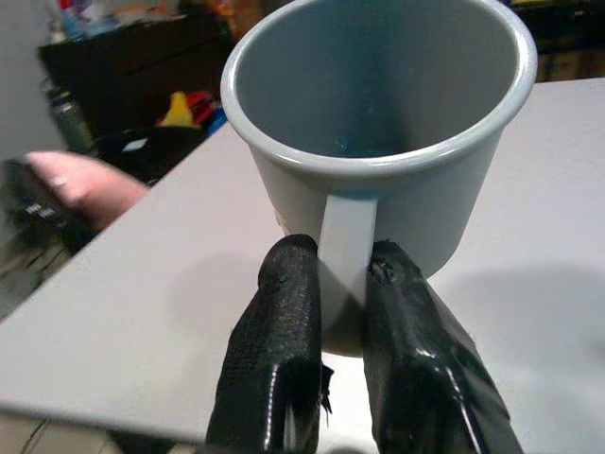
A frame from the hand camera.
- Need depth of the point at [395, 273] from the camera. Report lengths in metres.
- Approximately 0.074m.
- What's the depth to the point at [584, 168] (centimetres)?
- Approximately 38.7cm.
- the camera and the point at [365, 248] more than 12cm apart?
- Nope.
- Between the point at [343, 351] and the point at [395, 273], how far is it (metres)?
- Approximately 0.026m.
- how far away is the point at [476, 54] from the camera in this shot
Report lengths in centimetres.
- Approximately 10.3cm.
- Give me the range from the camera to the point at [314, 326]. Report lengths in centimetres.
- Approximately 6.4cm.
